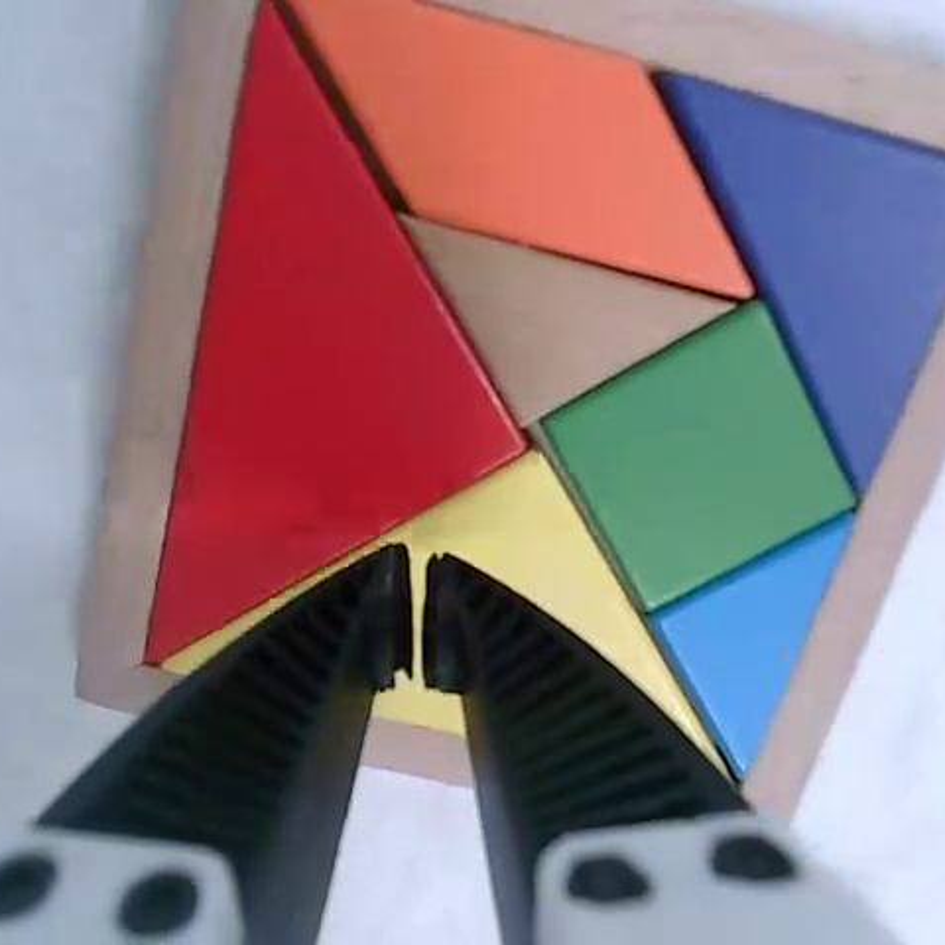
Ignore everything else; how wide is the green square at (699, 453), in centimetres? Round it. ~4 cm
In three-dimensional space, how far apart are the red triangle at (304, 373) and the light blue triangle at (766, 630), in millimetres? ~80 mm
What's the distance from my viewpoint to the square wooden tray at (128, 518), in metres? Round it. ~0.13 m
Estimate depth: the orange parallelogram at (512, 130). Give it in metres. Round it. ~0.12 m
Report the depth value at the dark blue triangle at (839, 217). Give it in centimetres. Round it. ~12 cm
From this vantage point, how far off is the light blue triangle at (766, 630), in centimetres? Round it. ~14 cm
